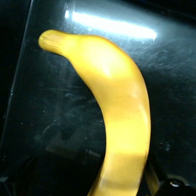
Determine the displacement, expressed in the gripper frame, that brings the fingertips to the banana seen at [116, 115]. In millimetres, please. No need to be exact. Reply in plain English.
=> 19 mm to the right, 47 mm up and 35 mm back, gripper frame.
